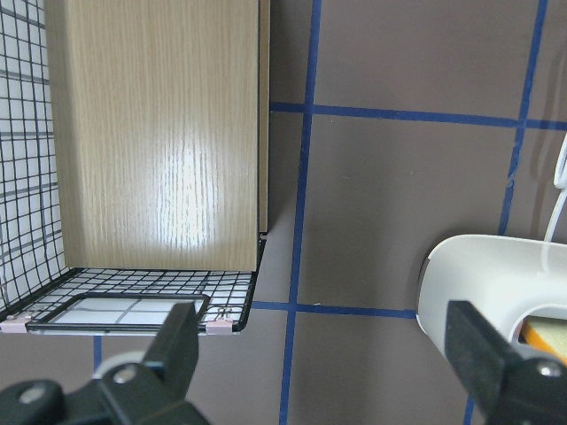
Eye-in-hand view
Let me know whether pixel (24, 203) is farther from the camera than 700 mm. no
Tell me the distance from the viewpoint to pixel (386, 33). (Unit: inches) It's roughly 18.1 in from the lens.
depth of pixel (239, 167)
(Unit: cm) That's 40.6 cm.
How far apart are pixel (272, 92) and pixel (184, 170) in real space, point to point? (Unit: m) They're about 0.140 m apart.
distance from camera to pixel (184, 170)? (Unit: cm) 40.0 cm or so.
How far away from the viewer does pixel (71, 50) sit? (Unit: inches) I'd estimate 15.2 in.
